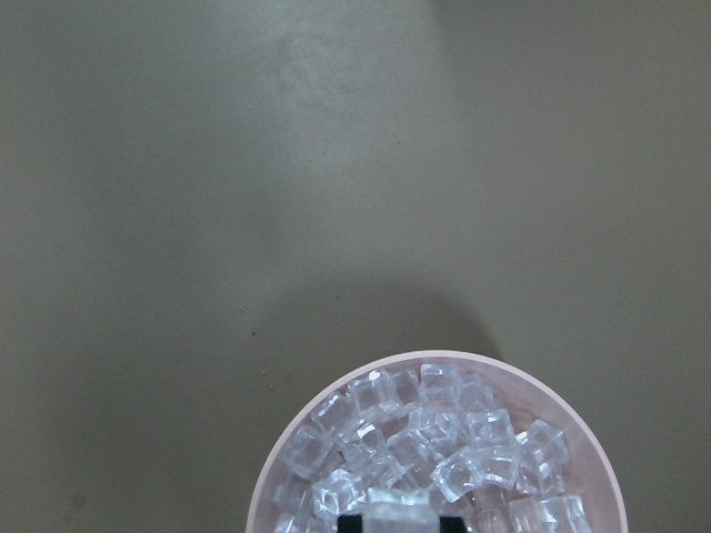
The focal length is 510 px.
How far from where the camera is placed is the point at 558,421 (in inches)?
11.23

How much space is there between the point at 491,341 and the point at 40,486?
32.6cm

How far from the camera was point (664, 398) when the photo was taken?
37.5 cm

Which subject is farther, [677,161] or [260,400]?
[677,161]

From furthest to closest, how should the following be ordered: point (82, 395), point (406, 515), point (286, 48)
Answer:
1. point (286, 48)
2. point (82, 395)
3. point (406, 515)

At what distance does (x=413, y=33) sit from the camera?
15.13 inches

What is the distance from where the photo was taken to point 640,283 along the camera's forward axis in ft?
1.25

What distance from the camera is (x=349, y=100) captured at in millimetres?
378

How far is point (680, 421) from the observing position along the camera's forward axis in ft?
1.23

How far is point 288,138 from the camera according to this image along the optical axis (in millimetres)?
373

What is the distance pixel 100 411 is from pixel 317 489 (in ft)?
0.54

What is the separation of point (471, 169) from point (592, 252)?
109 millimetres

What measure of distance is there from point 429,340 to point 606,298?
0.14 metres

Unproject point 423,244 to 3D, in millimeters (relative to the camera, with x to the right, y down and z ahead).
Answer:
(49, -15, 373)

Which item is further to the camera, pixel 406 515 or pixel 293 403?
pixel 293 403

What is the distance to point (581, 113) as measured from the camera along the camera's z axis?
1.269 ft

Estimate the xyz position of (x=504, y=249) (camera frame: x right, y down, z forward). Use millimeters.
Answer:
(108, -11, 376)

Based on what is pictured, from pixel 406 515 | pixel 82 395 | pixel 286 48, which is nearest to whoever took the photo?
pixel 406 515

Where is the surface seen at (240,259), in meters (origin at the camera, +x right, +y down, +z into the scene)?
(-0.083, -0.004, 0.365)

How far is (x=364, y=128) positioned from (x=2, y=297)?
0.28m

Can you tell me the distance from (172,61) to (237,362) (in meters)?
0.22

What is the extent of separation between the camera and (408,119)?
379mm
